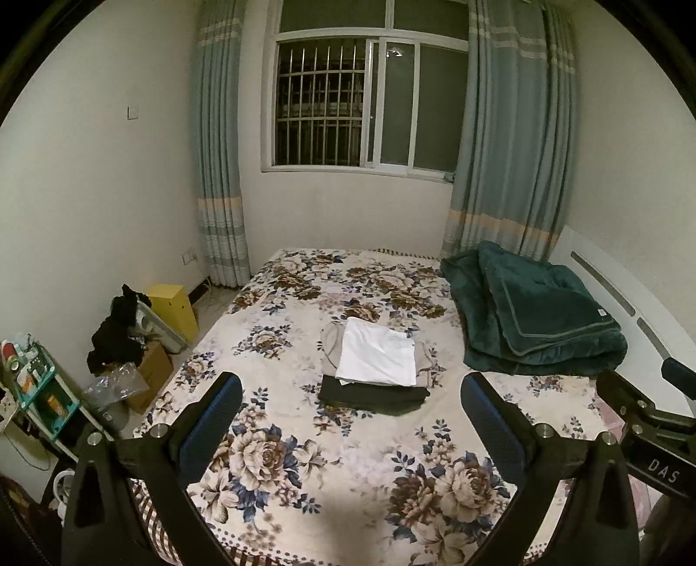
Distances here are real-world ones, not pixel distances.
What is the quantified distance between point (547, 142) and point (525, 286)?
1.170m

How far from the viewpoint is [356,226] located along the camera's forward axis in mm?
1825

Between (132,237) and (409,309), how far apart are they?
1.672m

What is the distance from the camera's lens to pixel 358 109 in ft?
5.201

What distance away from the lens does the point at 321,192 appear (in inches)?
68.77

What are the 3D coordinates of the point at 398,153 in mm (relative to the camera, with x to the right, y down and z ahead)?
(328, -956, 1623)

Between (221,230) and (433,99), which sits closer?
(433,99)

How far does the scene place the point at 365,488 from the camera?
535 mm

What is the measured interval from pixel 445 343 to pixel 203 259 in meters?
1.977

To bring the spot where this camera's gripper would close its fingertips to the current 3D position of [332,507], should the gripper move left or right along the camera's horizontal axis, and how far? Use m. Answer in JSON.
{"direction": "left", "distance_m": 0.041}

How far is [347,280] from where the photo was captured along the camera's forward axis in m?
1.366

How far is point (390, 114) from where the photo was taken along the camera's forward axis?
1487 mm

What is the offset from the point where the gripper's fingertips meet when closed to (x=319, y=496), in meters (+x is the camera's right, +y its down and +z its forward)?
(-0.075, 0.459, 0.377)

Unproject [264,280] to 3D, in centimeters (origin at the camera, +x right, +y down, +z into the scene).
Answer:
(-46.0, -7.3, 137.8)

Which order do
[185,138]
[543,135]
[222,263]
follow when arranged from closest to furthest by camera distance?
[543,135], [185,138], [222,263]

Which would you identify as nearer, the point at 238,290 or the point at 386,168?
the point at 386,168

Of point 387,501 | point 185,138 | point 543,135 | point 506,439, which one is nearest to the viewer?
point 506,439

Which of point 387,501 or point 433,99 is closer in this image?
point 387,501

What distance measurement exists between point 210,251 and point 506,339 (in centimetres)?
209.8

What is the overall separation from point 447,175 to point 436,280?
30.40 inches

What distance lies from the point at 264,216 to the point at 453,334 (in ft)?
5.188

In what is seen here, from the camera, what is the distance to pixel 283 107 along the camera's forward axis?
1.639 metres

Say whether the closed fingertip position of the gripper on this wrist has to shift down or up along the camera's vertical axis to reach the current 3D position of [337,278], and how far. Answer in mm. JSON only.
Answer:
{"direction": "up", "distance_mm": 112}

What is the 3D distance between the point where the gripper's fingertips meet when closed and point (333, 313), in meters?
1.012

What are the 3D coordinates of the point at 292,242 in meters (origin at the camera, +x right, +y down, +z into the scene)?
(-0.441, -0.389, 1.975)

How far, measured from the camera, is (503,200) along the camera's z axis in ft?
4.763

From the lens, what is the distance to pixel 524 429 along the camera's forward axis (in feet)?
0.230
